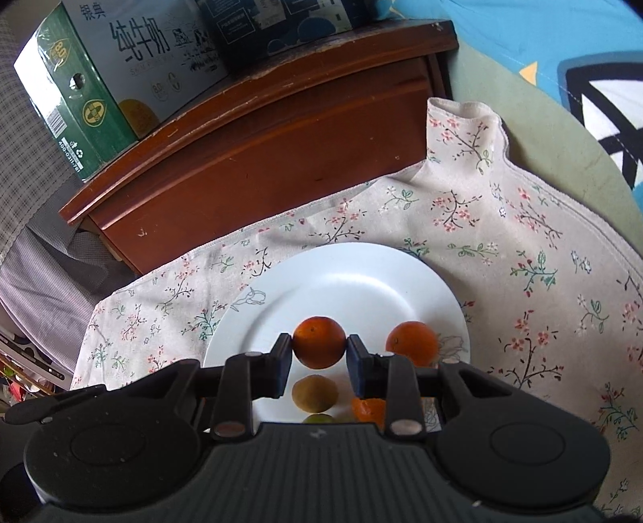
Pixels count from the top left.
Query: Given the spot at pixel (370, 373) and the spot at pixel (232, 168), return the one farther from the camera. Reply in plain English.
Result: The spot at pixel (232, 168) is further away.
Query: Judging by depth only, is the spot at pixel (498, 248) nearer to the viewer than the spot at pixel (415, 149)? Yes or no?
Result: yes
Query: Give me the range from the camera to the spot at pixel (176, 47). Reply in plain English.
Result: About 29.3cm.
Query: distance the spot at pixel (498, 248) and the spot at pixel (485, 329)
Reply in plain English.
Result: Estimated: 7.4cm.
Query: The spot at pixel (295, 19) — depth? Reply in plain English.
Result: 32.8cm, roughly.
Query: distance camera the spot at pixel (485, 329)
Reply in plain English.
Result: It's about 18.1cm away.
